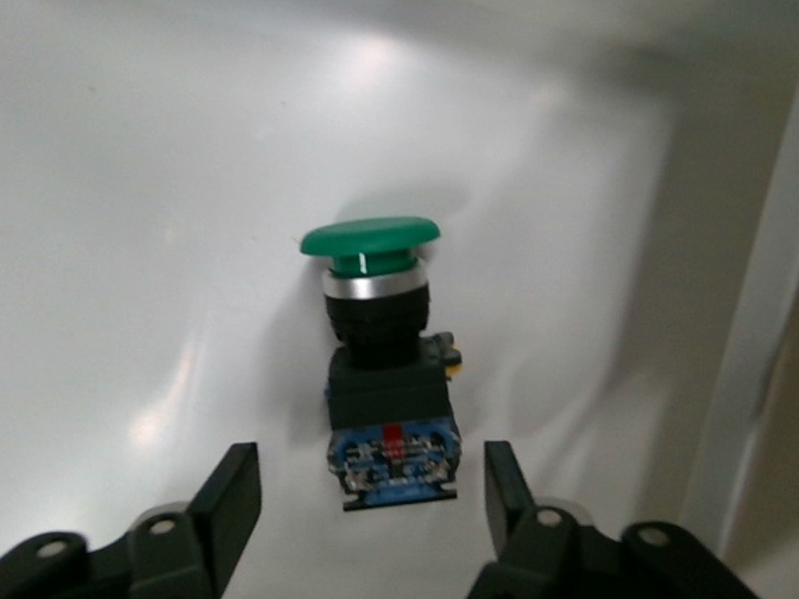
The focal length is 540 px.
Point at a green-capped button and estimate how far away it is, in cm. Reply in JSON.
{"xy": [377, 246], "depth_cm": 14.5}
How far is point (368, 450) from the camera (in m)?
0.155
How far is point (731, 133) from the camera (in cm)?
17.5
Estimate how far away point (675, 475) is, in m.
0.195
